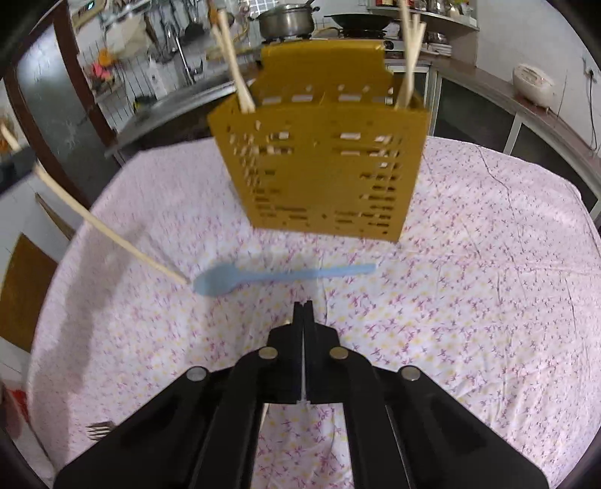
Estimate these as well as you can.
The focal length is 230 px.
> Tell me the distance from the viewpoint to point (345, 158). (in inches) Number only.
5.9
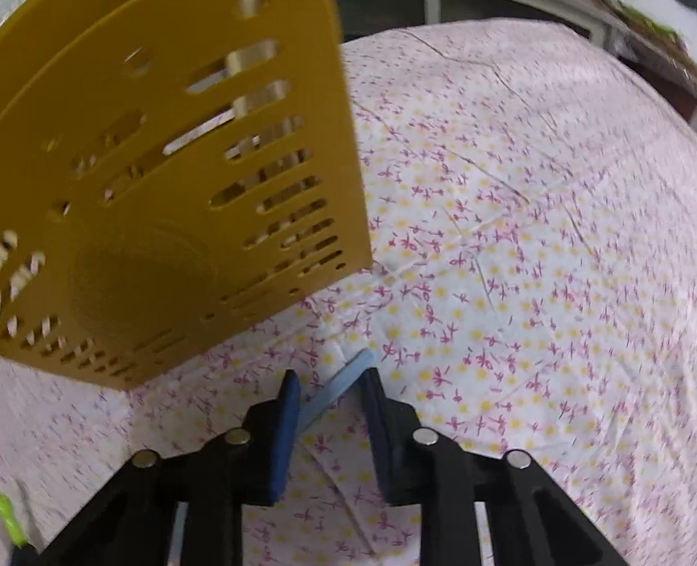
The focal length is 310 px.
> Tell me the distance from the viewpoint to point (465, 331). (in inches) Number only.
5.0
